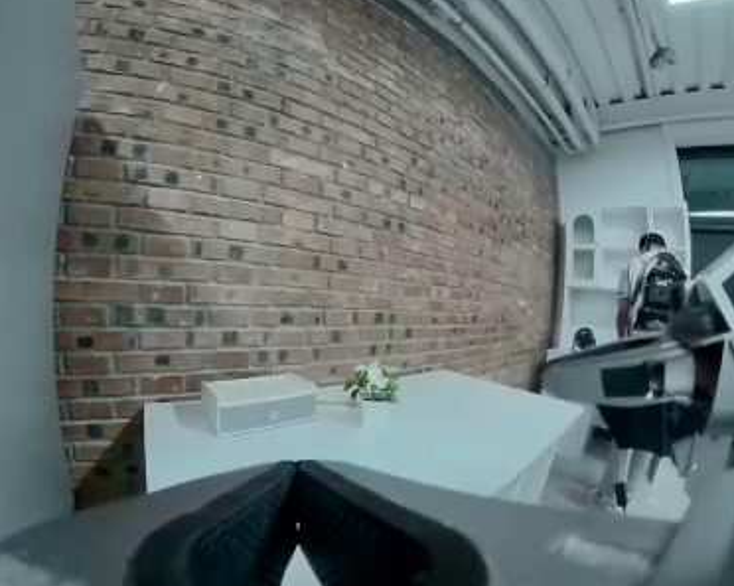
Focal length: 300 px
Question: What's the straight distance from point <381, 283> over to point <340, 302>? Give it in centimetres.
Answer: 19.8 cm

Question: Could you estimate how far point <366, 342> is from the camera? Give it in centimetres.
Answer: 105.4 cm

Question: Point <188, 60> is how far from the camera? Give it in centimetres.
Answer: 60.1 cm

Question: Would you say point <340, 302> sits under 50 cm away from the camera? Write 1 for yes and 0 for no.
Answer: 0

